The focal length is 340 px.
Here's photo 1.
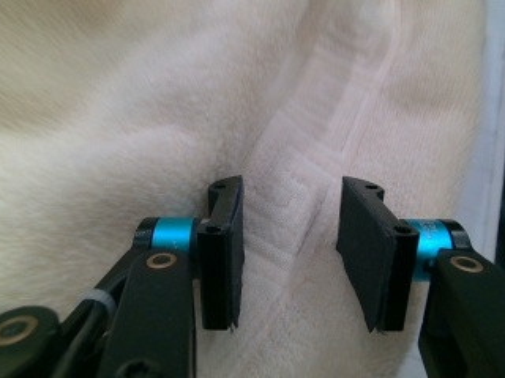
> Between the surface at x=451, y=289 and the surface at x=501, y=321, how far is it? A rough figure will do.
approx 1cm
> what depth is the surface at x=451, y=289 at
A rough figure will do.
Roughly 6cm.
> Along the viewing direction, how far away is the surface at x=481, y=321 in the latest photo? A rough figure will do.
It's 5cm away.
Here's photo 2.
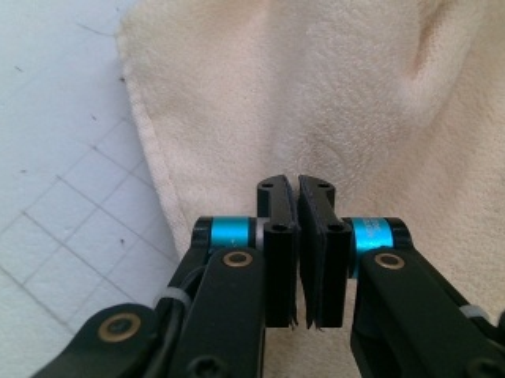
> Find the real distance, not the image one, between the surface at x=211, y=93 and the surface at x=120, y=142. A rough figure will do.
Around 5cm.
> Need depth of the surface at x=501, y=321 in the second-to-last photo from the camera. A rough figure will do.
The surface at x=501, y=321 in the second-to-last photo sits about 5cm away.
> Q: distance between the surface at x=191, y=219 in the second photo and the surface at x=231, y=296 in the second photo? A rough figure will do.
Roughly 7cm in a straight line.
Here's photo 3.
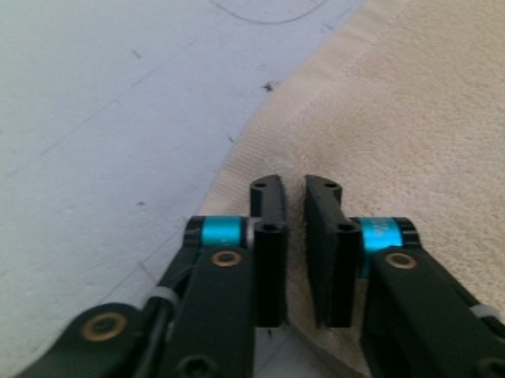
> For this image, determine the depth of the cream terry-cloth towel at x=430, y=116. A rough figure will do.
The camera is 11cm from the cream terry-cloth towel at x=430, y=116.
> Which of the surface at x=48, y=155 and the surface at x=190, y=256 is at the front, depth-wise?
The surface at x=190, y=256.
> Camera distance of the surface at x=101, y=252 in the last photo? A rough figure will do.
Close to 11cm.
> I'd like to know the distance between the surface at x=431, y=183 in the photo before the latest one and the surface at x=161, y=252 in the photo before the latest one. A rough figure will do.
~12cm
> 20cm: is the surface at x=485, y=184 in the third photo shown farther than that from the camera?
Nope
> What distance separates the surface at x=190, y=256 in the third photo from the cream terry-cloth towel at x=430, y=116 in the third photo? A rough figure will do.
About 9cm.
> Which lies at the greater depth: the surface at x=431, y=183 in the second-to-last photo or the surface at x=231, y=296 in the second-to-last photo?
The surface at x=431, y=183 in the second-to-last photo sits farther back.
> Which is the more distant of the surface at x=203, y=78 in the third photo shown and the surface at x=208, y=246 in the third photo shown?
Probably the surface at x=203, y=78 in the third photo shown.
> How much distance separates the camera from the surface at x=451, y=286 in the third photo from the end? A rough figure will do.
6cm.
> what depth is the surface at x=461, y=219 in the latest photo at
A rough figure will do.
Looks like 9cm.
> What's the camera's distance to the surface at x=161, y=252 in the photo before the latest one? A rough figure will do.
It's about 14cm away.
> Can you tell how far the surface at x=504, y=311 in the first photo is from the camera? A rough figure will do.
It's about 6cm away.
